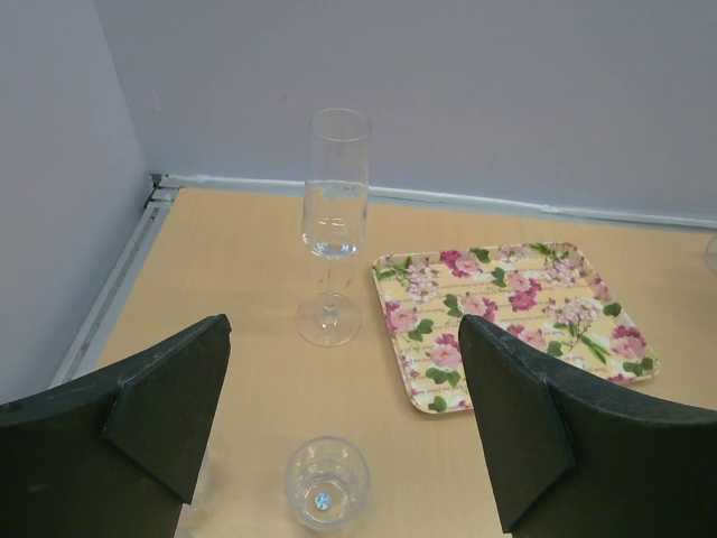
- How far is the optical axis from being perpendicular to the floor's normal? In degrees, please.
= 47
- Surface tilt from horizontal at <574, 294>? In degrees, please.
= 1
